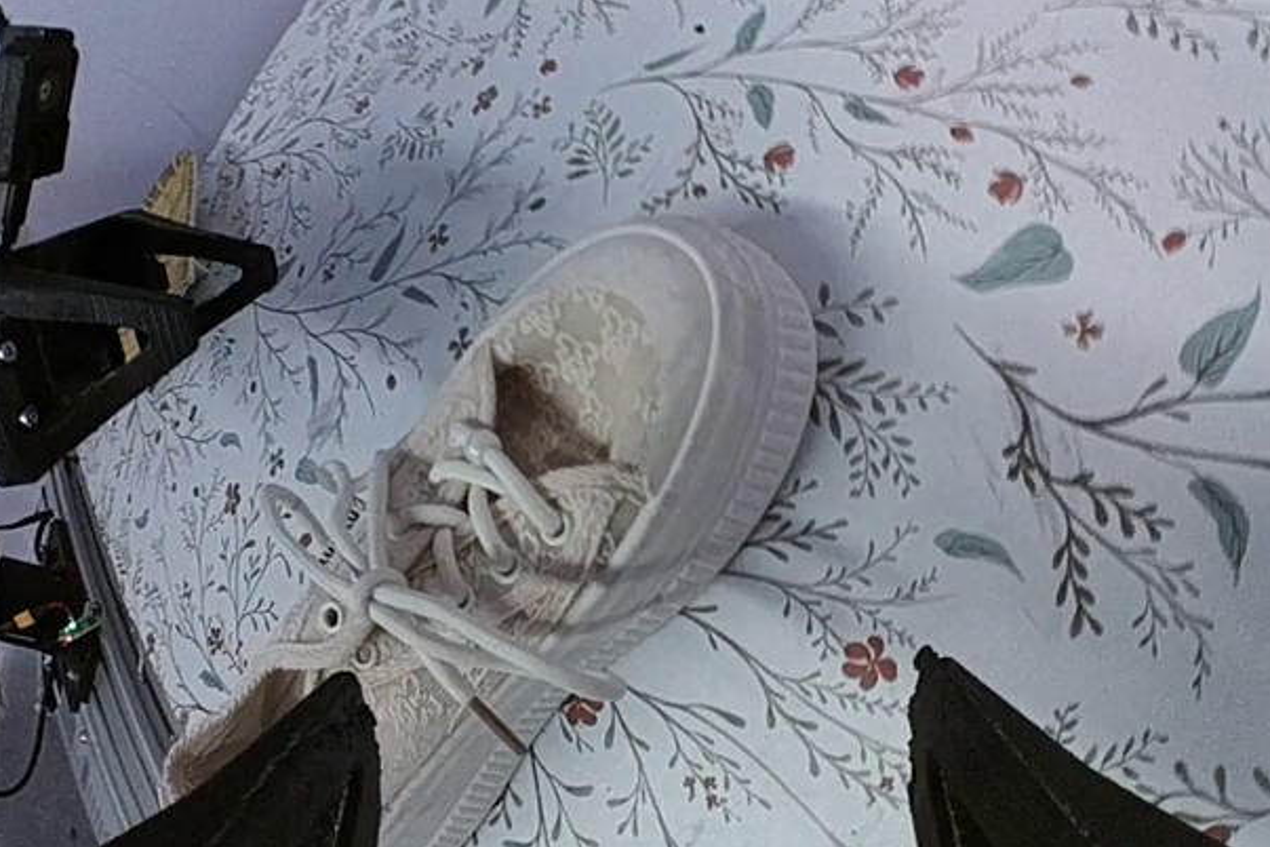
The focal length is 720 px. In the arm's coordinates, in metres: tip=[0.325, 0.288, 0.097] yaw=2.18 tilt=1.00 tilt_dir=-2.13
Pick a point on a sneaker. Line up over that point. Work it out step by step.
Sneaker: at (603, 517)
Where the gripper would land: (833, 679)
Gap right in the picture: about -0.037 m
Gap up in the picture: about 0.041 m
Picture right, in the arm's axes = (cos(yaw), sin(yaw)) = (cos(2.18), sin(2.18)) = (-0.572, 0.820)
Picture up, in the arm's axes = (-sin(yaw), cos(yaw)) = (-0.820, -0.572)
Move = gap right * picture right + gap up * picture up = -0.037 * (-0.572, 0.820) + 0.041 * (-0.820, -0.572) = (-0.012, -0.054) m
New position = tip + move = (0.325, 0.288) + (-0.012, -0.054) = (0.313, 0.234) m
Length of the move = sqrt((-0.012)^2 + (-0.054)^2) = 0.055 m
Lined up before the move (within 0.02 m)? 0.055 >= 0.02, so no
